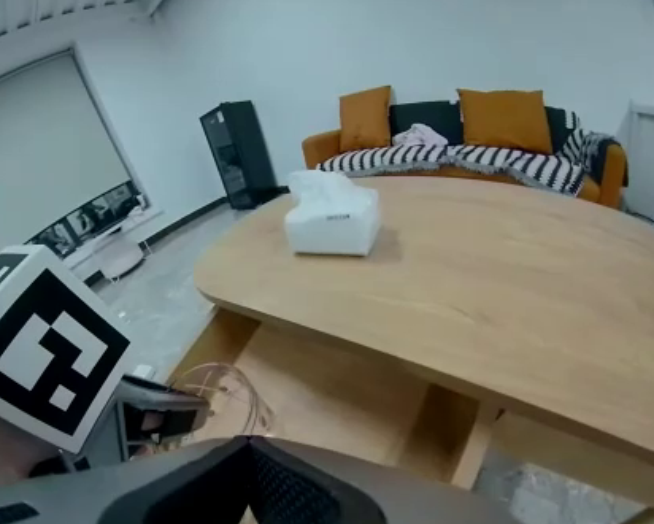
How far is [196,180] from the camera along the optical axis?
267.9cm

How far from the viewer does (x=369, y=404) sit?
0.237 m

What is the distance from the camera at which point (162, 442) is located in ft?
0.344

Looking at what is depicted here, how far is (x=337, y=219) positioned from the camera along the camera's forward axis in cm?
27.3

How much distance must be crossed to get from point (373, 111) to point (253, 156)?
4.043ft

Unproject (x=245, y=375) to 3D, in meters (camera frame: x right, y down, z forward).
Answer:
(-0.106, 0.154, 0.289)

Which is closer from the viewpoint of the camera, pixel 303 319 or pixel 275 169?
pixel 303 319

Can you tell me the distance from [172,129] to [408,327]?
321.7cm

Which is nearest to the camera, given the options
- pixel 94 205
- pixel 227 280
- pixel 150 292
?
pixel 227 280

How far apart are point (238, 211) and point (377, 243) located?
8.025ft

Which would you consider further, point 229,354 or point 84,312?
point 229,354

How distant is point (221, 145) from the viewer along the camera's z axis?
2.189 meters

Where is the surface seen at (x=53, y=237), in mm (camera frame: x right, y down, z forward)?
(-2672, -465, 1482)

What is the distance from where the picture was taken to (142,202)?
2182 mm

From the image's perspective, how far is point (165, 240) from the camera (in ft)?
7.444

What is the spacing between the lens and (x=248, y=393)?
0.881 ft

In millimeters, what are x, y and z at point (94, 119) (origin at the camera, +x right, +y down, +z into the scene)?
(-2269, -1754, 1742)

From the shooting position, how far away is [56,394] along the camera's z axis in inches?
1.74

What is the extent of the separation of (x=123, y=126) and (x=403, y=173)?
269.2cm

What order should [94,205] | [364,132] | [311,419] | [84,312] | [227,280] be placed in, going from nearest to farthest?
[84,312], [311,419], [227,280], [364,132], [94,205]

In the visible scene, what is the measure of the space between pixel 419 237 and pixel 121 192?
119.33 inches

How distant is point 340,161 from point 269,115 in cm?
121.2

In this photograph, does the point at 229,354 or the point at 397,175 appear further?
the point at 397,175
